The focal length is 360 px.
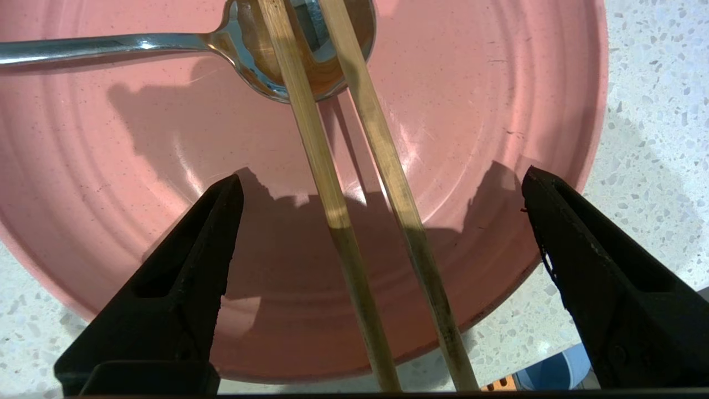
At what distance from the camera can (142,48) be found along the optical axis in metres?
0.119

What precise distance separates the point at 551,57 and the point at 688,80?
6.9 cm

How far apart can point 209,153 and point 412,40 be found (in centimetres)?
8.5

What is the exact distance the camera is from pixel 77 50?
0.114 m

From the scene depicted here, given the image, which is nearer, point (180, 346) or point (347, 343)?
point (180, 346)

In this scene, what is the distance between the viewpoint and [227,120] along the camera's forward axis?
130mm

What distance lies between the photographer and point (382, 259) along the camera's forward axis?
0.443 ft

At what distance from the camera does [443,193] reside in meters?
0.135

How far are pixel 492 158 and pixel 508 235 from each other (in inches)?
1.16

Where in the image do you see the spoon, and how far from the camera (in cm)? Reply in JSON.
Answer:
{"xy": [138, 42], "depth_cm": 11.8}

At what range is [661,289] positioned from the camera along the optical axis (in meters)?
0.072

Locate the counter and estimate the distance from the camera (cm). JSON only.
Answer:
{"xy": [653, 111], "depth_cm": 14.4}

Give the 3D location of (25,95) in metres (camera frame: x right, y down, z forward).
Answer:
(-0.103, -0.034, 0.115)

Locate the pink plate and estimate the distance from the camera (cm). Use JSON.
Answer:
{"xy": [111, 167], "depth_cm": 12.4}

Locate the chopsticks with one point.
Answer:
(333,194)

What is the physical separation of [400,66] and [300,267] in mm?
83

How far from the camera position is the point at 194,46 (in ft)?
0.401

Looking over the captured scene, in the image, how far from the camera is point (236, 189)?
0.111 metres

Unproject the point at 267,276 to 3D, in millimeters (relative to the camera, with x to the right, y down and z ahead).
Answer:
(-30, 27, 131)

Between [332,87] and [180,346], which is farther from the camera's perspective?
[332,87]

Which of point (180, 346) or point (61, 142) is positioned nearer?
point (180, 346)
